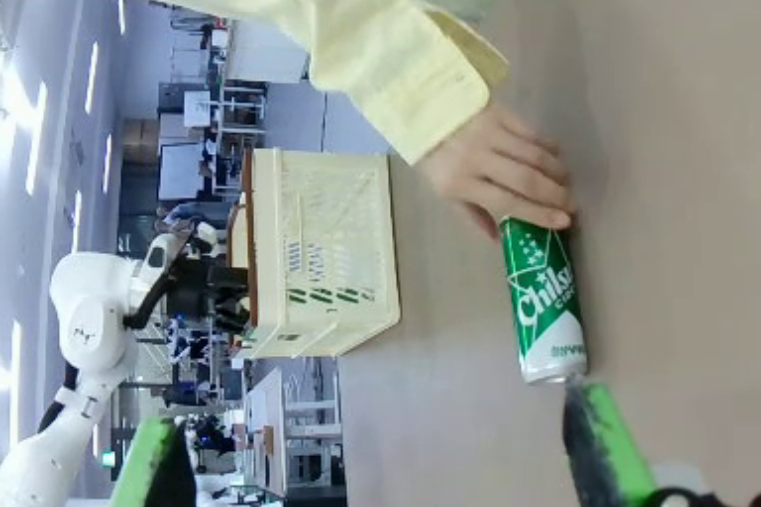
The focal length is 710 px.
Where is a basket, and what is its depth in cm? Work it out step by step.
Location: (320, 250)
Endpoints: (254, 253), (395, 253)
Apparent size = 395 - 254 = 141 px
Actual size ≈ 19.6 cm
Distance = focal length × actual size / apparent size = 710 × 19.6 / 141 = 98.7 cm
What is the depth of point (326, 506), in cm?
322.8
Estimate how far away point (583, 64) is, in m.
0.545
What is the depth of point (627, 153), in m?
0.490
